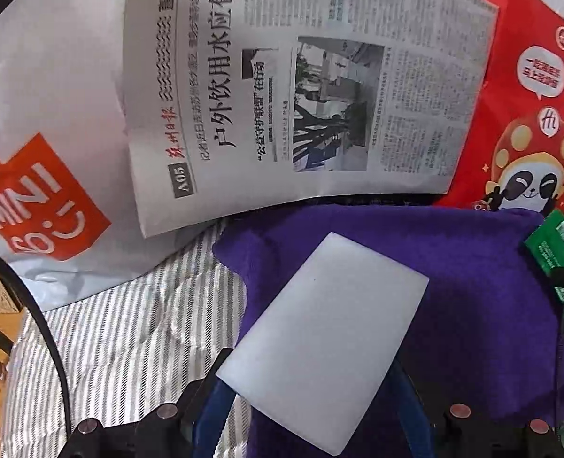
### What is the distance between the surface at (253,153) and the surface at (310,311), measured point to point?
12.9 cm.

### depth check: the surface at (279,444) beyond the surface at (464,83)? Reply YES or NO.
NO.

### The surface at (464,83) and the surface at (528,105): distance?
8.1 cm.

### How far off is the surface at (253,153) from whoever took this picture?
19.3 cm.

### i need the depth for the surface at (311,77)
18.1 cm.

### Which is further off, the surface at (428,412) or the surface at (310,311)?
The surface at (310,311).

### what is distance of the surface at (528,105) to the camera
17.9 cm.

